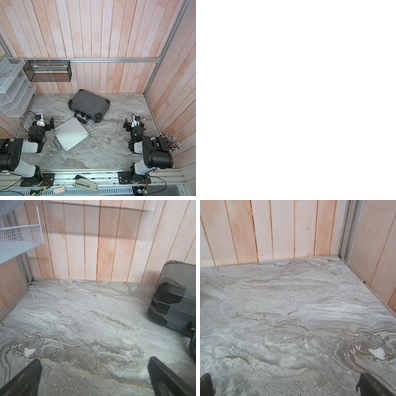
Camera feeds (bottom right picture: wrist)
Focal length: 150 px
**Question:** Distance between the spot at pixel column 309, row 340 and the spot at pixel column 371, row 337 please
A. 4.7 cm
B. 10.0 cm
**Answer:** B.

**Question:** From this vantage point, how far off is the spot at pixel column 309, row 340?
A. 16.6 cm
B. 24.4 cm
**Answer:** B.

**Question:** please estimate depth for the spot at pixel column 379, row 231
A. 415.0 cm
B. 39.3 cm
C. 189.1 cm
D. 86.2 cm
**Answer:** B.

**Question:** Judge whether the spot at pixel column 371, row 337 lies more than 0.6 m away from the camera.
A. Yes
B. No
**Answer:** B.

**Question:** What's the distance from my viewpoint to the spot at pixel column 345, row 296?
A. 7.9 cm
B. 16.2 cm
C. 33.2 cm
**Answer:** C.

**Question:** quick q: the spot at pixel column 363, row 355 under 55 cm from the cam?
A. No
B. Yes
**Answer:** B.

